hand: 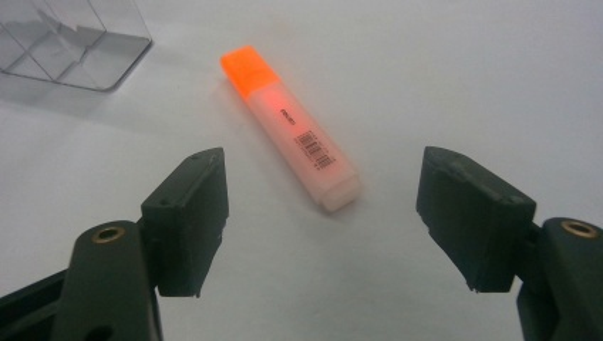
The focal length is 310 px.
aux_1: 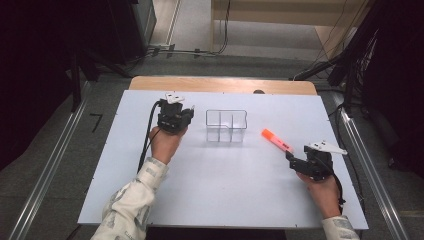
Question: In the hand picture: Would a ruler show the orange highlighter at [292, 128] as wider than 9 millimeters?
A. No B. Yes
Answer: B

